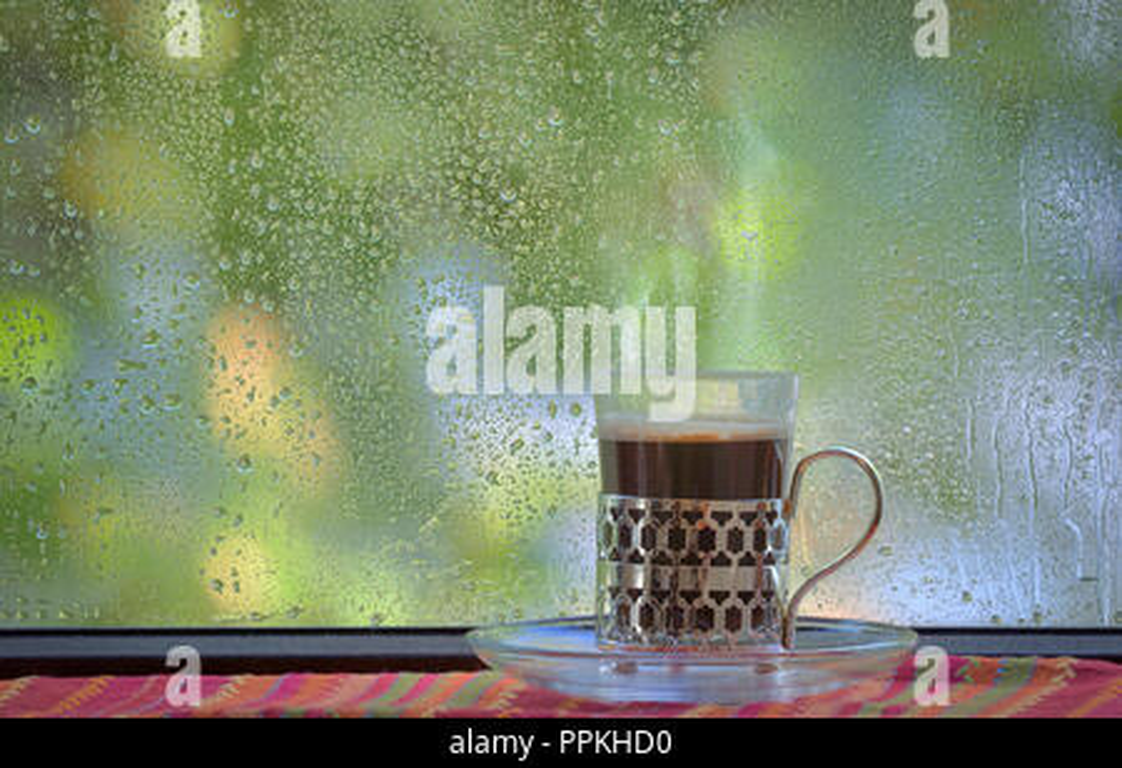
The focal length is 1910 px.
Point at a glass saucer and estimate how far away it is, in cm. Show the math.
Position in the image: (694, 669)
Edge pixels: (474, 649), (903, 659)
Size in pixels = √((903 − 474)² + (659 − 649)²) = 429 px
Actual size ≈ 13.5 cm
Depth = focal length × actual size ÷ size in pixels = 1910 × 13.5 ÷ 429 = 60.1 cm
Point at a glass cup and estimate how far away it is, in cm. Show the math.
Position in the image: (704, 517)
Edge pixels: (669, 647), (744, 372)
Size in pixels = √((744 − 669)² + (647 − 372)²) = 285 px
Actual size ≈ 9.5 cm
Depth = focal length × actual size ÷ size in pixels = 1910 × 9.5 ÷ 285 = 63.7 cm
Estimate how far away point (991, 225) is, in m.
0.760
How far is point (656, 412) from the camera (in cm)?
64.9
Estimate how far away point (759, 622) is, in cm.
64.1
